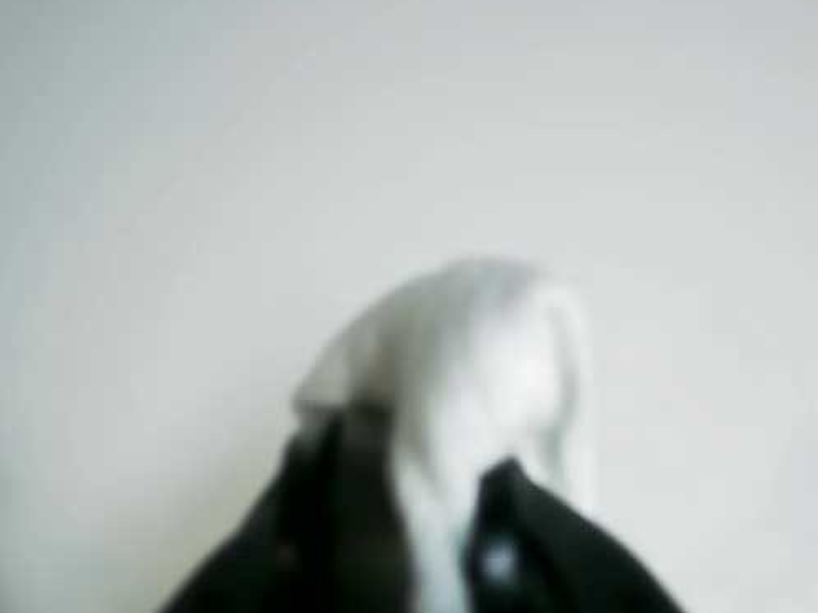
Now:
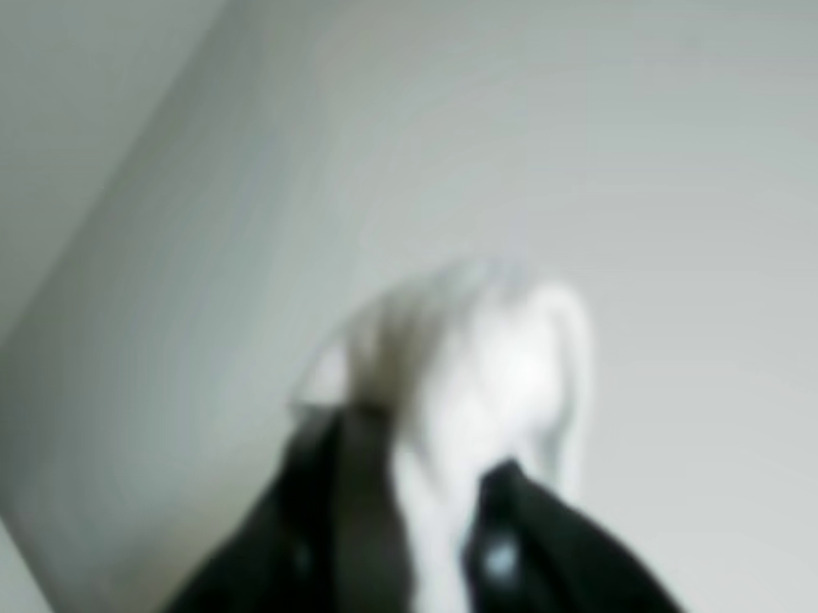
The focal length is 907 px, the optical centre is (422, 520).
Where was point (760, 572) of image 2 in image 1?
[258, 95]
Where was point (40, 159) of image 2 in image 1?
out of view
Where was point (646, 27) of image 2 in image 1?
out of view
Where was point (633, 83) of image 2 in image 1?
out of view
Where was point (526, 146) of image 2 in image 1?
out of view
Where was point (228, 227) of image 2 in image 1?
out of view
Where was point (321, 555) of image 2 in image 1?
on the gripper
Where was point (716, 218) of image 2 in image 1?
out of view
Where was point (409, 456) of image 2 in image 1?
moved
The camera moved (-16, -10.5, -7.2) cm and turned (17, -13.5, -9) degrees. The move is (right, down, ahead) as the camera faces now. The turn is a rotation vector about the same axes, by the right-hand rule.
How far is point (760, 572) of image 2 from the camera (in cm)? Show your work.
Same point in image 1: (258, 95)
Lens distortion: small
Without the rotation = (258, 95) rotated by (-17, 13.5, 9) degrees = (521, 391)
Shift in x = 521 - 760 = -239 px
Pixels from centre = 521 - 422 = 99 px
Depth = (focal length * move right - pixels from centre * move ahead) / shift = (907 * (-16) - 99 * (-7.2)) / (-239) = (-14512 - (-712.8)) / (-239) = -13799.2 / (-239) = 57.7 cm
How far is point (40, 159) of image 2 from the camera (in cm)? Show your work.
Same point in image 1: out of view, so can't triangulate
Depth by eye ≈ 75.2 cm
